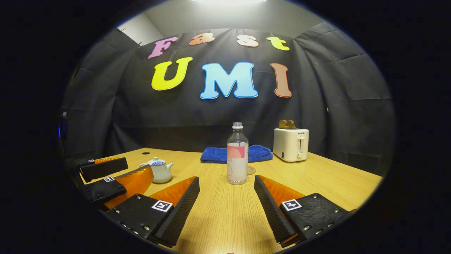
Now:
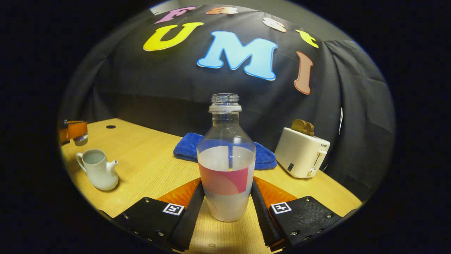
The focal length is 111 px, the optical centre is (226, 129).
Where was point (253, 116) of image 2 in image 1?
[250, 126]
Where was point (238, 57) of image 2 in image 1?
[227, 85]
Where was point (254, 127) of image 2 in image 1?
[252, 133]
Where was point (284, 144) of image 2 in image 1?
[276, 140]
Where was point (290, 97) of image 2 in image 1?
[275, 104]
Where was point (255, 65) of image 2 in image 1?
[241, 88]
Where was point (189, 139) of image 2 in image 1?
[208, 151]
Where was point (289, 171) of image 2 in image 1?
[283, 158]
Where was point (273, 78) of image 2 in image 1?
[256, 94]
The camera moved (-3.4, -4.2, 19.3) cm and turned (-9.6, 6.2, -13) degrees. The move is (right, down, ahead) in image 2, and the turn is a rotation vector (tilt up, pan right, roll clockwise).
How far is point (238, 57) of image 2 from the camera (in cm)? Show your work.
Same point in image 1: (227, 85)
Lens distortion: too large to triangulate
Depth ≈ 40.6 cm
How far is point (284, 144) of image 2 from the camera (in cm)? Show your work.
Same point in image 1: (276, 140)
Lens distortion: too large to triangulate
Depth ≈ 40.9 cm
